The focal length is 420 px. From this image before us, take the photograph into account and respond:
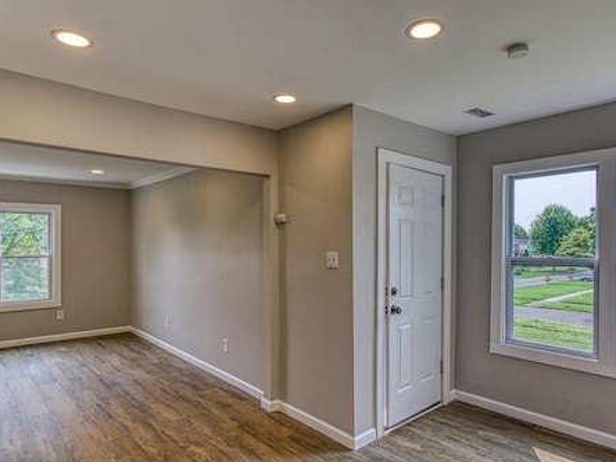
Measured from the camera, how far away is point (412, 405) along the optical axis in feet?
10.9

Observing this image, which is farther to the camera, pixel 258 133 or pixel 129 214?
pixel 129 214

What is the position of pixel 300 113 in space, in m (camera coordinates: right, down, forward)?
(-0.05, -0.86, 3.13)

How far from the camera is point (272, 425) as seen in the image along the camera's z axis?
10.8ft

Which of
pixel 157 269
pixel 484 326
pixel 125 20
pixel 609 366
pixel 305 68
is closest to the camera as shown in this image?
pixel 125 20

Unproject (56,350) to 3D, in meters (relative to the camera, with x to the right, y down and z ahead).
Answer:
(-3.41, 1.63, 5.68)

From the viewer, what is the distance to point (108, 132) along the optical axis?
2745 millimetres

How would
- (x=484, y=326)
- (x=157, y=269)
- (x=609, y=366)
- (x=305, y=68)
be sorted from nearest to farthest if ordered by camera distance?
(x=305, y=68), (x=609, y=366), (x=484, y=326), (x=157, y=269)

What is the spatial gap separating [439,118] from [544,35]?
1320 mm

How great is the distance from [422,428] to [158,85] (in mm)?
3078

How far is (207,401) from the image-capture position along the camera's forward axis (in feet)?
12.5

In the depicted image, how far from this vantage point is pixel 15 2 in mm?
1746

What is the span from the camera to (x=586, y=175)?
3.07 meters

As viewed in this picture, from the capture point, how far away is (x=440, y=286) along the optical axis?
362 centimetres

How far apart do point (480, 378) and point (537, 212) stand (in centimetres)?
150

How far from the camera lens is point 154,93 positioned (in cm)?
275

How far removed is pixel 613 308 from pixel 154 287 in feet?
17.8

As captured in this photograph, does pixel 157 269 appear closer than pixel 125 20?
No

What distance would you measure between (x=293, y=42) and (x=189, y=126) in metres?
1.33

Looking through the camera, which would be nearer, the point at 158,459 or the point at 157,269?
the point at 158,459

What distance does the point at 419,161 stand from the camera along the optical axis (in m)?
3.41

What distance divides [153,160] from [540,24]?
2401 millimetres

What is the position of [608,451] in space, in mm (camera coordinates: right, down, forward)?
(2079, 1526, 2757)
